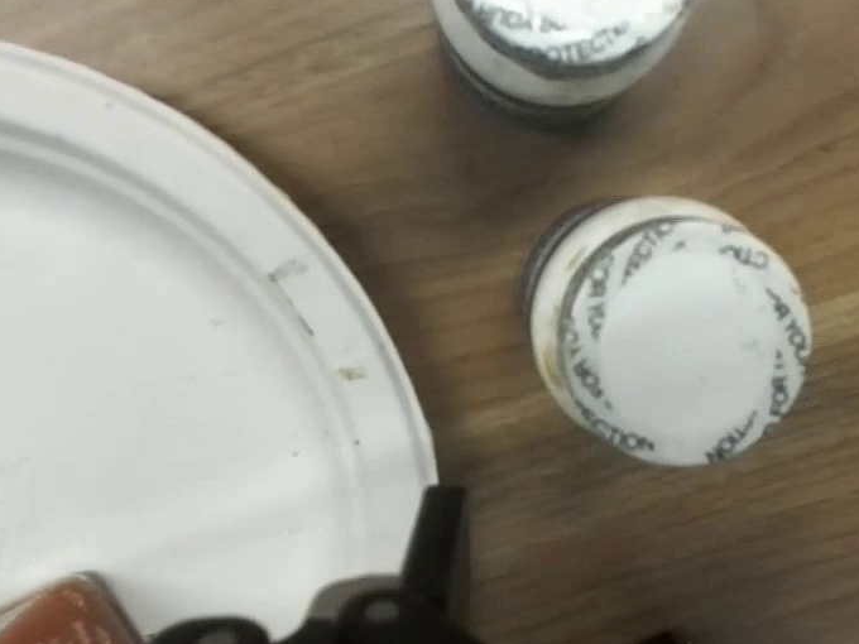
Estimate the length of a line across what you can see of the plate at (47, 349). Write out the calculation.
True size ≈ 12.1 cm
Edges: (81, 570), (86, 66)
Apparent size = √((86 - 81)² + (570 - 66)²) = 504 px
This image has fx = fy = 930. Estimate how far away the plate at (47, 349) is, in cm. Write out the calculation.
Distance from the camera = focal length · true size / apparent size = 930 · 12.1 / 504 = 22.3 cm
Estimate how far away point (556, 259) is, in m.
0.170
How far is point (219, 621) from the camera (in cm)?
10.9
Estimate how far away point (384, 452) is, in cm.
21.2
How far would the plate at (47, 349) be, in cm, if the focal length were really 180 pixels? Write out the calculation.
Distance from the camera = focal length · true size / apparent size = 180 · 12.1 / 504 = 4.3 cm
